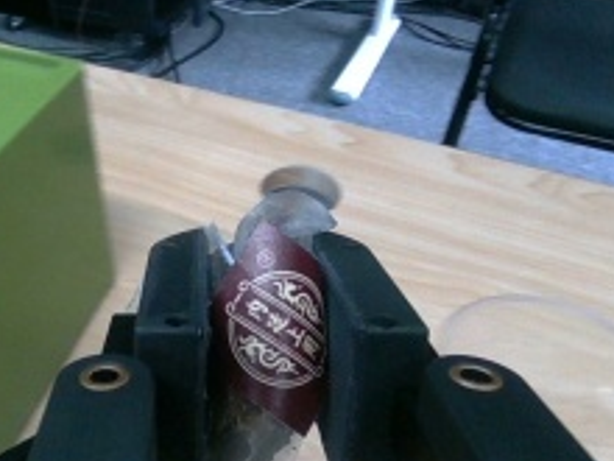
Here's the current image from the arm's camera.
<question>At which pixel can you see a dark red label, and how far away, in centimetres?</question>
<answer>(274,328), 8.5 cm</answer>
